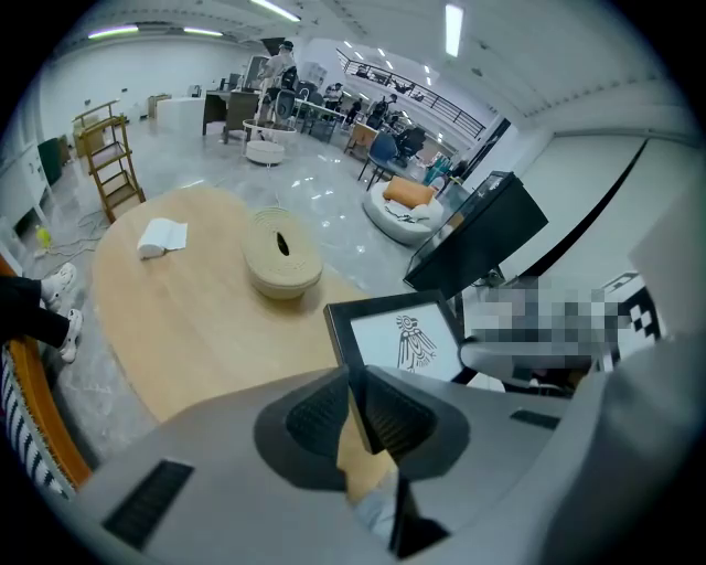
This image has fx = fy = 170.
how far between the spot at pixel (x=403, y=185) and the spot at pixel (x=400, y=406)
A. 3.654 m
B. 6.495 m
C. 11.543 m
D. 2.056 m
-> D
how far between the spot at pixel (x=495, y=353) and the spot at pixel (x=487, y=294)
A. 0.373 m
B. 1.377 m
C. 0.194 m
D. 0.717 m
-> B
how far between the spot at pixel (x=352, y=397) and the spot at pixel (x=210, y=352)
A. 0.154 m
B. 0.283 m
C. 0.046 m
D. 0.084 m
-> B
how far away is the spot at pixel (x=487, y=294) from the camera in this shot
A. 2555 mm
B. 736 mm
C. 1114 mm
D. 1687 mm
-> C
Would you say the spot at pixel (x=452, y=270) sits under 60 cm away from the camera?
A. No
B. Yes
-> A
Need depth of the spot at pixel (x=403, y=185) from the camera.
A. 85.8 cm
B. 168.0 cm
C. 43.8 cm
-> B
